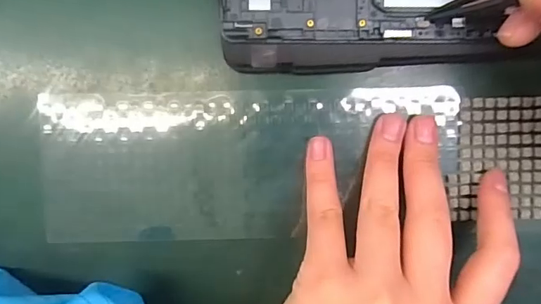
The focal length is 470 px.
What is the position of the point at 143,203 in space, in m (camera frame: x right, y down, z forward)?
(-0.059, 0.024, 0.223)

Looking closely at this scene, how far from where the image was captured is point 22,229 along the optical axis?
228mm

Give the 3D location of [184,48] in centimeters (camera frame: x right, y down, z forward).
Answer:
(-3.9, -4.8, 21.8)

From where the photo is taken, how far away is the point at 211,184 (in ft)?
0.730

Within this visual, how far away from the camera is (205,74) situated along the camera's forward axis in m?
0.219

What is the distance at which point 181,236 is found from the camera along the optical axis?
8.86 inches

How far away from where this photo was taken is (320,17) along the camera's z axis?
19.1 centimetres

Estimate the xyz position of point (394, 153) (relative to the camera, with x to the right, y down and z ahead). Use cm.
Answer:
(5.6, 0.1, 21.1)

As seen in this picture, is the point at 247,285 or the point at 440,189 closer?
the point at 440,189

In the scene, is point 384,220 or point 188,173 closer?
point 384,220

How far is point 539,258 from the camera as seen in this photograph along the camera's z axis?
0.224 metres

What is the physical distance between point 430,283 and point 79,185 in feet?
0.533

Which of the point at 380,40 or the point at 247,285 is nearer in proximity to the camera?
the point at 380,40

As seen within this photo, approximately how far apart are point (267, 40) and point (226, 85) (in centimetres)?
3.5

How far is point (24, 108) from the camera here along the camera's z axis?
22.2 cm

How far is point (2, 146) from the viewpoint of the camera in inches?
8.79

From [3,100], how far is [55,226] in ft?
0.207

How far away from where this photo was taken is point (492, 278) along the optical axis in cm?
18.8

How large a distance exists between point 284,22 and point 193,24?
0.048 meters

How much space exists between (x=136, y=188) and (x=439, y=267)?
0.139 m
